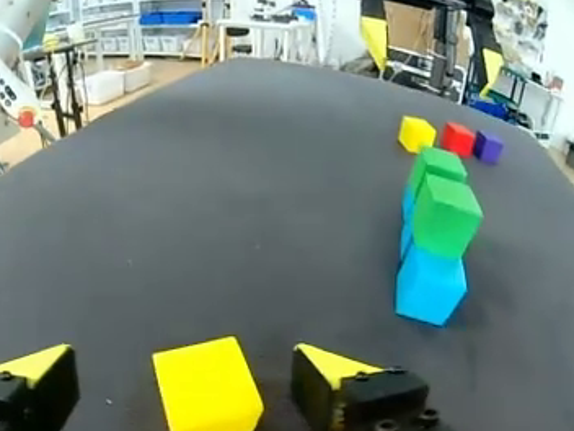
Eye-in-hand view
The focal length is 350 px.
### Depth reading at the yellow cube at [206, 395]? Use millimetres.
93

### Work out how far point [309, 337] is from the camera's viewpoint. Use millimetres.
154

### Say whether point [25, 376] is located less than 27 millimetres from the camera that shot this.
No.

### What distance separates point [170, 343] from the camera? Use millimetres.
138

